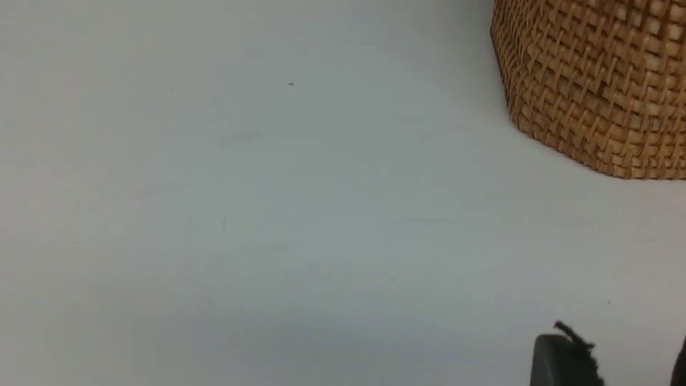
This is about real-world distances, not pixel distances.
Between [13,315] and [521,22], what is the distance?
0.26m

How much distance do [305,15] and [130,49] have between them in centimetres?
10.8

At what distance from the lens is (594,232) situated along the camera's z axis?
28.9 cm

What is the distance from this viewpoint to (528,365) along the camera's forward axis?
0.24 meters

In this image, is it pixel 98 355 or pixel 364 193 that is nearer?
pixel 98 355

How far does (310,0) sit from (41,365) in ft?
0.94

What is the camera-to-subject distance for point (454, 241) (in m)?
0.28

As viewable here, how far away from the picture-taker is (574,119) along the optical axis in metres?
0.31

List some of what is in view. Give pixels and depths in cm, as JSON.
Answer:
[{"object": "basket", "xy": [665, 53], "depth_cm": 27.0}]

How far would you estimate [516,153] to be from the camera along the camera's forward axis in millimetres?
328

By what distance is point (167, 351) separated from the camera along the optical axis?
23.8 centimetres

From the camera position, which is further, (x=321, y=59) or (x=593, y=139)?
(x=321, y=59)

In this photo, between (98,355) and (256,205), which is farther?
(256,205)

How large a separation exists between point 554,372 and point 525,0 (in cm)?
26.7

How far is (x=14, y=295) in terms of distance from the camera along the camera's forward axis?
0.834 feet

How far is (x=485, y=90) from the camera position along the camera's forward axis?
36.7 cm

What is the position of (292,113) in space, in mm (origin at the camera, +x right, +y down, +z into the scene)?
(-26, -41, 345)

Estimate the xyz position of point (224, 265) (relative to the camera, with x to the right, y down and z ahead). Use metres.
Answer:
(-0.048, 0.029, 0.268)
